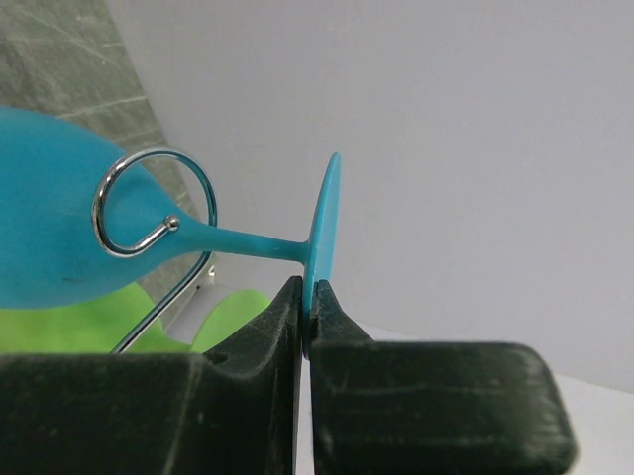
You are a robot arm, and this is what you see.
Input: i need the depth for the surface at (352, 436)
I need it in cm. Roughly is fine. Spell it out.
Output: Three centimetres.
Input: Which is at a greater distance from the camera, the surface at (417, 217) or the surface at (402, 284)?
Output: The surface at (402, 284).
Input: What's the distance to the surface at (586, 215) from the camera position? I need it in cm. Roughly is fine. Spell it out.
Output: Forty centimetres.
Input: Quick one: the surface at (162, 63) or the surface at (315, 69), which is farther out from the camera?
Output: The surface at (162, 63).
